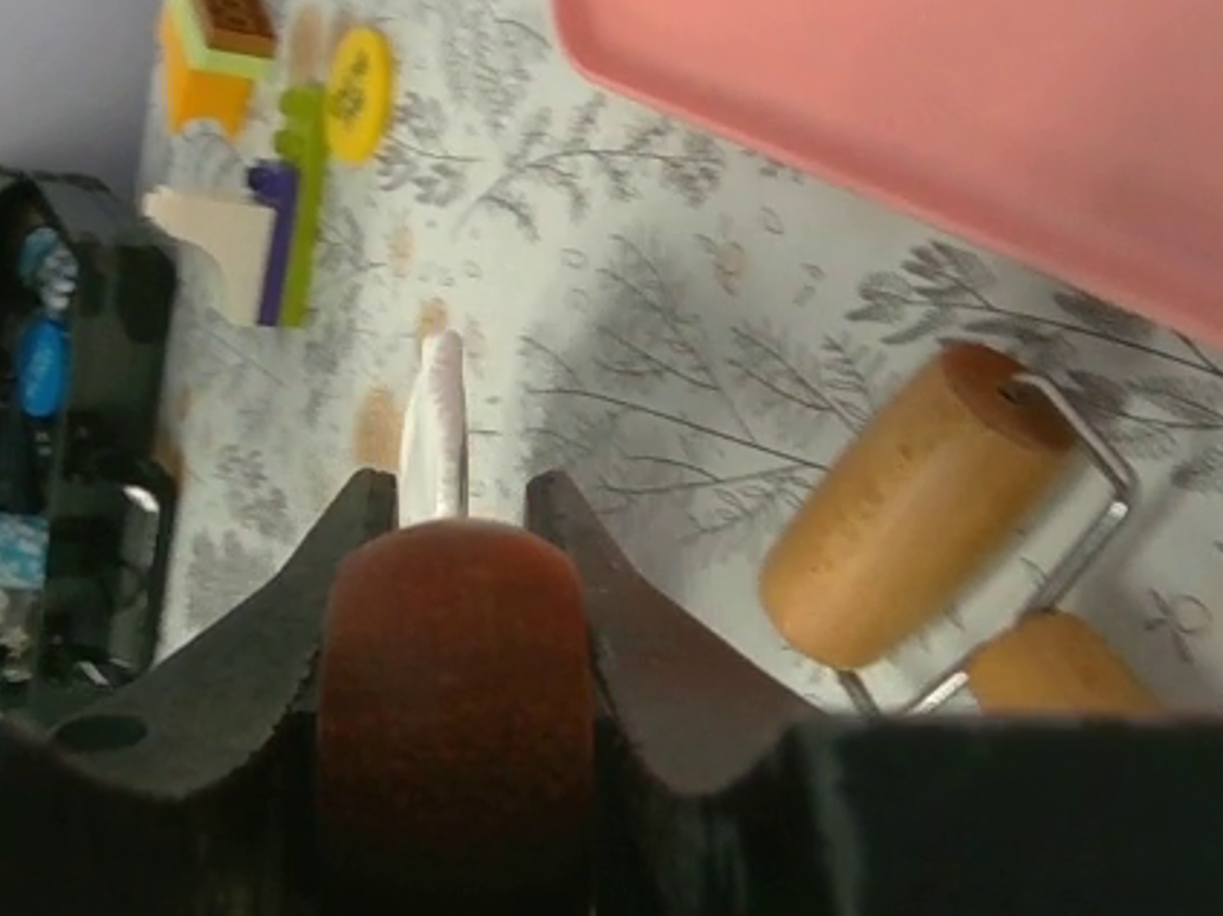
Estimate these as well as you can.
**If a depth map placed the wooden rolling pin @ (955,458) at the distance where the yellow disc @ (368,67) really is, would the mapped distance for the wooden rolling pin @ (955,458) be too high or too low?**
Too high

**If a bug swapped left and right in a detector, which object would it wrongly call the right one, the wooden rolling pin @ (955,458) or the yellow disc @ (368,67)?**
The yellow disc

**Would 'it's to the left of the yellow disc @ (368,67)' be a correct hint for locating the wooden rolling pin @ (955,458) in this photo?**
No

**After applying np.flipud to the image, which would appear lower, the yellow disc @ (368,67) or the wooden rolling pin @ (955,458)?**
The yellow disc

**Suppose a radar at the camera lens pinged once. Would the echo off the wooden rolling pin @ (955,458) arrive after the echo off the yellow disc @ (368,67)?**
No

